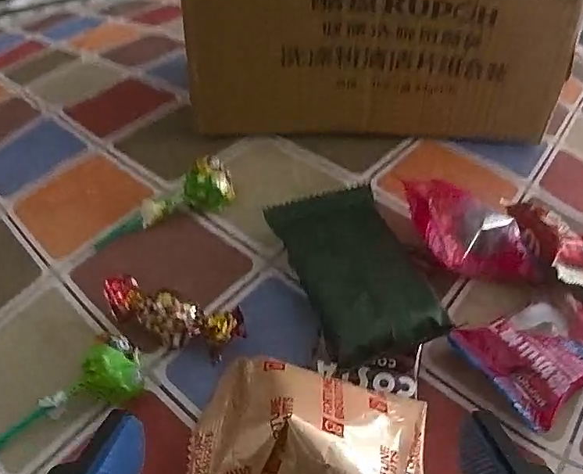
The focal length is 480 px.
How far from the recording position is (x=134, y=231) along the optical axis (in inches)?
9.20

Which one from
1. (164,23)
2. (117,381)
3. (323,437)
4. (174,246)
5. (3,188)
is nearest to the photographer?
(323,437)

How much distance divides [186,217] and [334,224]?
0.257 ft

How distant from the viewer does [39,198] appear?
255mm

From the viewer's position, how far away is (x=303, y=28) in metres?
0.237

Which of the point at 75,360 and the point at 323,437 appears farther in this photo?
the point at 75,360

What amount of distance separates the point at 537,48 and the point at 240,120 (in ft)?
0.596

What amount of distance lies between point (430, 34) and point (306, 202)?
0.393 ft

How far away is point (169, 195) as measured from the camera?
9.97 inches

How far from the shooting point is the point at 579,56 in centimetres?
45.0

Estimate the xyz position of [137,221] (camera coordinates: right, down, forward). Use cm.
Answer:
(-7.8, -0.9, 23.6)

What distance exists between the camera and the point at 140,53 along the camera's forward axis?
1.310 ft

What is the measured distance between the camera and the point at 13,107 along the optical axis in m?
0.340

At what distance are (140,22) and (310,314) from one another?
413mm

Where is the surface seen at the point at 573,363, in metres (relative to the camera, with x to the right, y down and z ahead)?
(0.110, 0.046, 0.159)

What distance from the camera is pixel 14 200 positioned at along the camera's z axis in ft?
0.832

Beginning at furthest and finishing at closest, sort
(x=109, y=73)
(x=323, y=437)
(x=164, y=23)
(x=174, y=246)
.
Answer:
(x=164, y=23)
(x=109, y=73)
(x=174, y=246)
(x=323, y=437)

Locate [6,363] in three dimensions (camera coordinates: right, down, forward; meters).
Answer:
(-0.124, 0.052, 0.177)

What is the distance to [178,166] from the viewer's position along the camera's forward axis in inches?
10.70

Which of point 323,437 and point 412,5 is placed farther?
point 412,5

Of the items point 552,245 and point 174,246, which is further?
point 174,246

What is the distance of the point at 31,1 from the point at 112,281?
661 mm

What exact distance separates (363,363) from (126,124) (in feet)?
0.759
